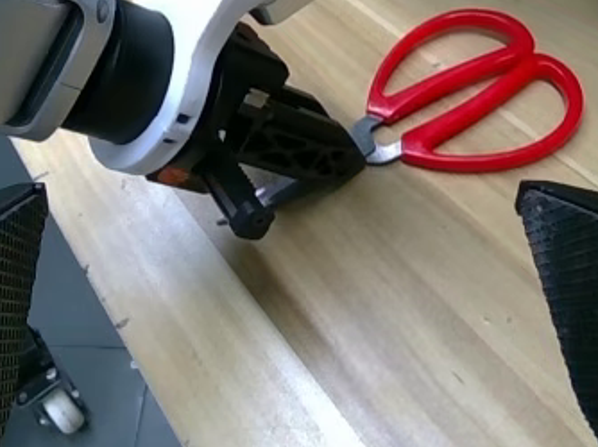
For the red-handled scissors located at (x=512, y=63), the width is 9.0 cm.
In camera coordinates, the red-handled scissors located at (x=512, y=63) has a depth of 32.4 cm.
